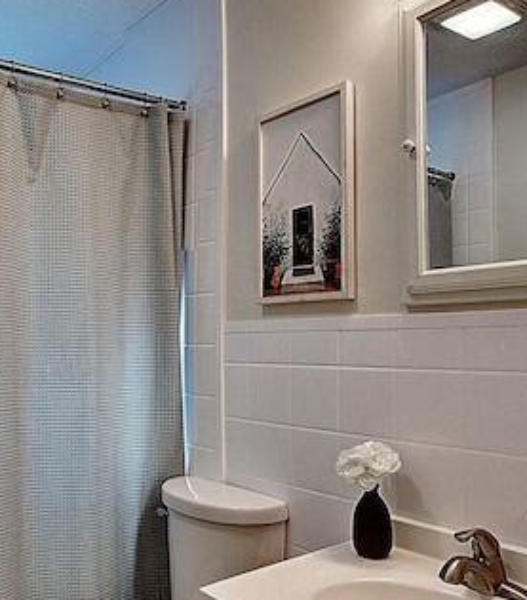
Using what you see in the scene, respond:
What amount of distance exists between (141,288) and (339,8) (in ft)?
2.65

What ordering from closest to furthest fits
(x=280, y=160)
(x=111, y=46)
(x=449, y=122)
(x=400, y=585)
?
(x=400, y=585)
(x=449, y=122)
(x=280, y=160)
(x=111, y=46)

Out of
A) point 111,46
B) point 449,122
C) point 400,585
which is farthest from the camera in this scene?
point 111,46

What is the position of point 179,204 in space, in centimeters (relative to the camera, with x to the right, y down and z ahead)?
(-26, -26, 199)

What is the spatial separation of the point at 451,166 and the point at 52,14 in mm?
1406

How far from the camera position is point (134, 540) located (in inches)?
70.3

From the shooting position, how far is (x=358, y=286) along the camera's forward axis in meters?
1.50

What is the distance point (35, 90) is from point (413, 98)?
95 centimetres

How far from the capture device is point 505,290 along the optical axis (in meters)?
1.26

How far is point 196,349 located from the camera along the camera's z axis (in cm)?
191

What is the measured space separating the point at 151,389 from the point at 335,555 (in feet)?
2.56

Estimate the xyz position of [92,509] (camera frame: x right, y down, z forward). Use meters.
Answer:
(-0.47, 0.58, 1.70)

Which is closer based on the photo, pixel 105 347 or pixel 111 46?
pixel 105 347

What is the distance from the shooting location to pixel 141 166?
195cm

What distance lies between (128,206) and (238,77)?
17.0 inches

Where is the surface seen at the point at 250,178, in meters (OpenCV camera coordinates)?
(-0.05, -0.30, 1.80)

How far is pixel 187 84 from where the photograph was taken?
2.04 metres

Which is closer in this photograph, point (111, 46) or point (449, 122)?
point (449, 122)

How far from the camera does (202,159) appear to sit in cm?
196

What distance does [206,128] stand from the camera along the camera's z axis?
1.96m

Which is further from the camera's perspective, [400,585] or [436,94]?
[436,94]

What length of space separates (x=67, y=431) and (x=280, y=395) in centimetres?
58

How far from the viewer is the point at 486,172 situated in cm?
131
